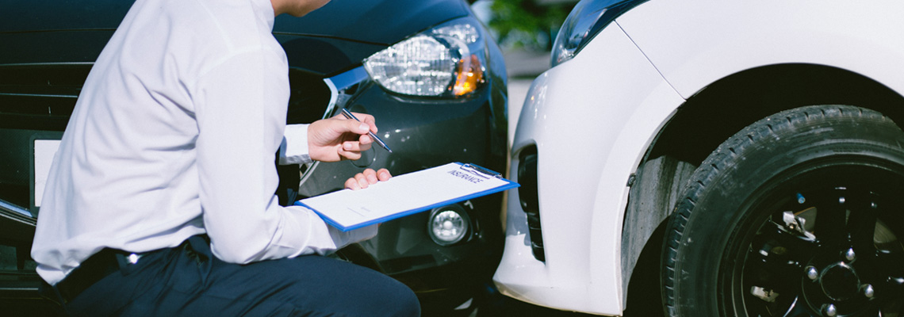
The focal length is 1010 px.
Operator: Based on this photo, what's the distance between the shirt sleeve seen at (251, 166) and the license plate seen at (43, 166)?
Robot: 0.6 meters
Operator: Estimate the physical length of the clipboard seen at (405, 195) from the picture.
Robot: 0.4 meters
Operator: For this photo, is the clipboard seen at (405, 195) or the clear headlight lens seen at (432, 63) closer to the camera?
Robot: the clipboard
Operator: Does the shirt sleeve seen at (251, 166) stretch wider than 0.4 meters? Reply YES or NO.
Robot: NO
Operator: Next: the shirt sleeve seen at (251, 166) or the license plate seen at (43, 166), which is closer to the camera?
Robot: the shirt sleeve
